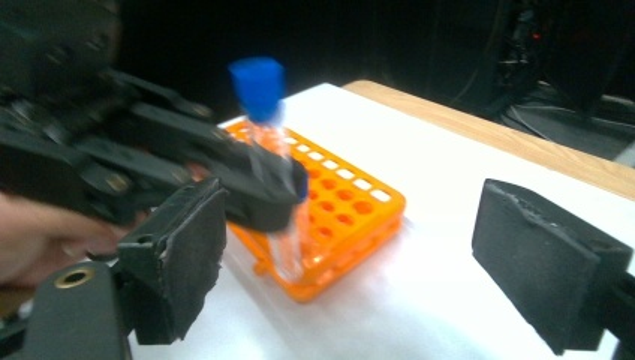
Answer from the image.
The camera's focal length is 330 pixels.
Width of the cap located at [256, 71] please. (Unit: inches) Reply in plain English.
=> The real width of the cap located at [256, 71] is roughly 0.6 inches.
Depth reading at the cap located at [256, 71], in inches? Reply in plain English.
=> From where the picture was taken, the cap located at [256, 71] is about 4.2 inches away.
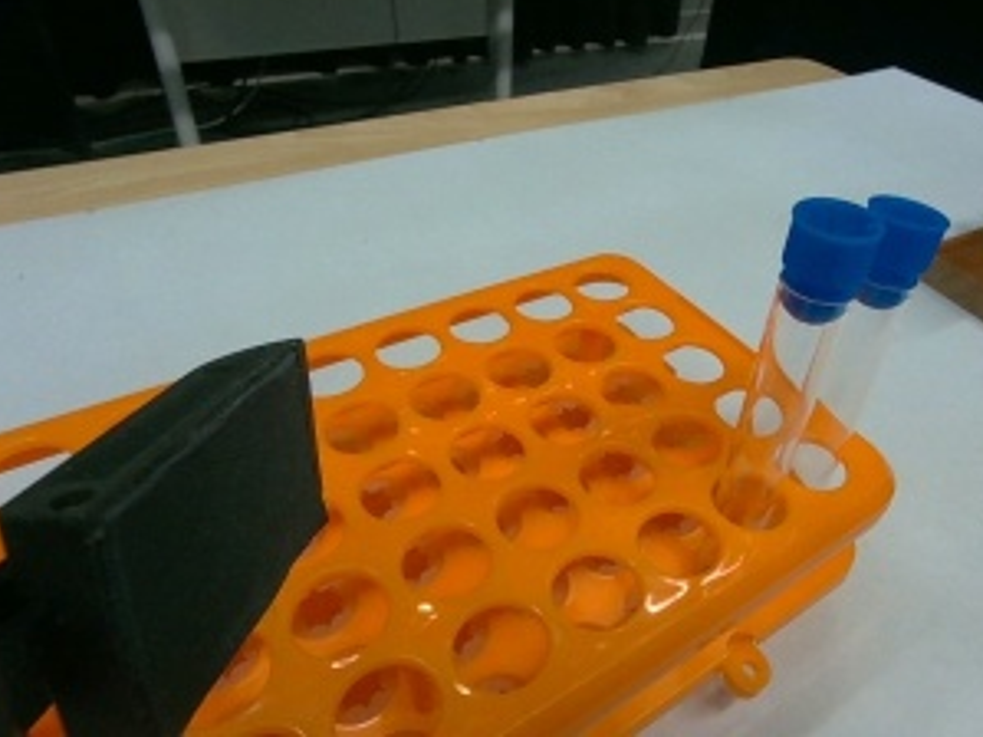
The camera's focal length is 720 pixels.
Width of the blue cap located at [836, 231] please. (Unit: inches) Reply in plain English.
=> The real width of the blue cap located at [836, 231] is roughly 0.6 inches.
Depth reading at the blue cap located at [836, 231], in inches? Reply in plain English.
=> From where the picture was taken, the blue cap located at [836, 231] is about 5.0 inches away.
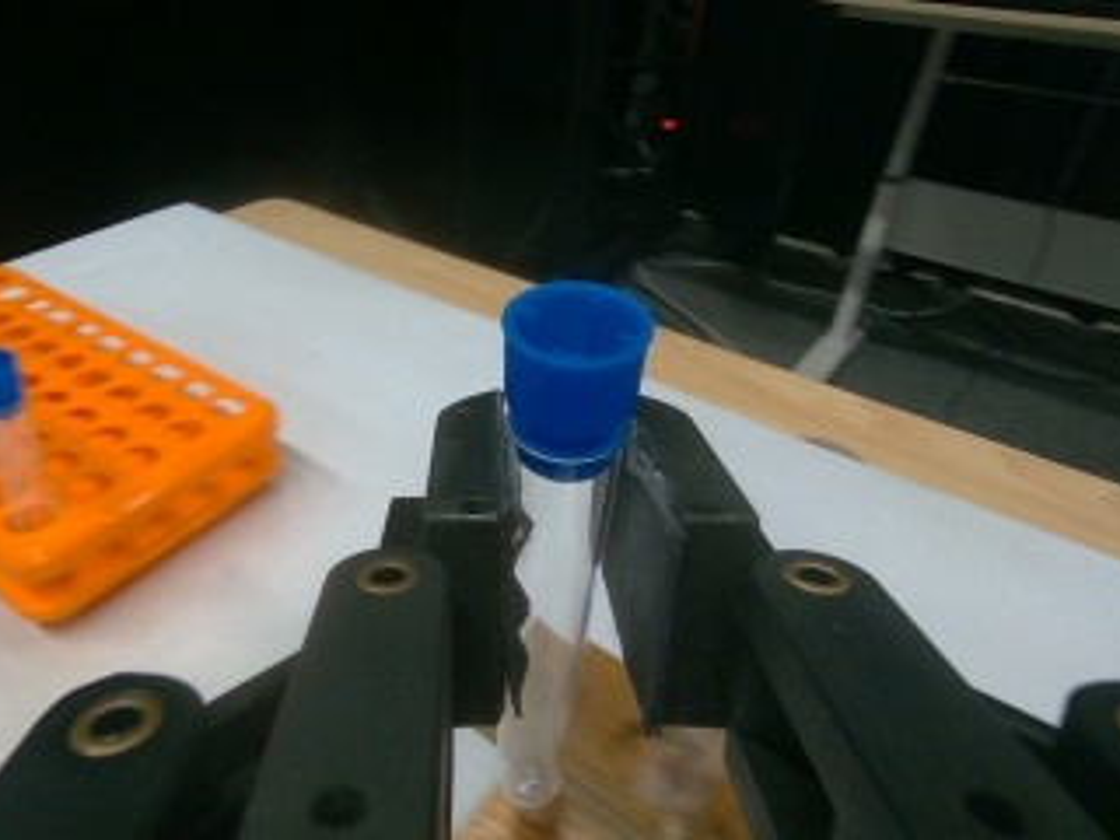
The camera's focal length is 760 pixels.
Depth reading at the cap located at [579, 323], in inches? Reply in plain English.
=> From where the picture was taken, the cap located at [579, 323] is about 3.1 inches away.
